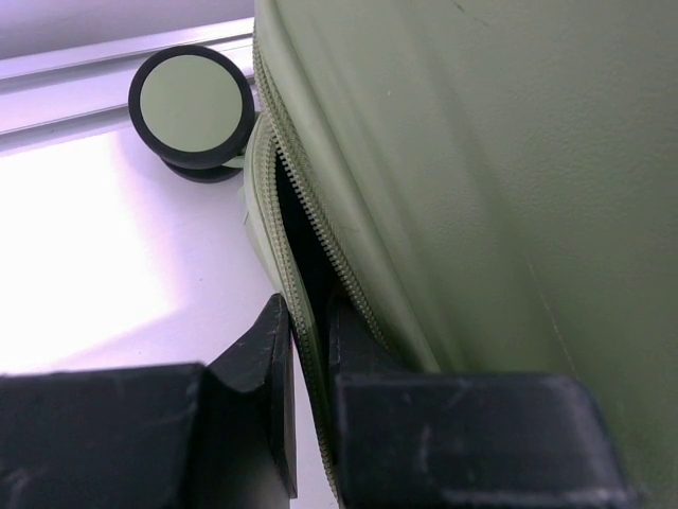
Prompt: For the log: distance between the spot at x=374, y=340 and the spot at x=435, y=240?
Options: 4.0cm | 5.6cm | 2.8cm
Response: 2.8cm

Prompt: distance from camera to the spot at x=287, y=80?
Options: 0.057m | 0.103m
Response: 0.103m

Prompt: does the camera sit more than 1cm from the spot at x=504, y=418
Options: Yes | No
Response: Yes

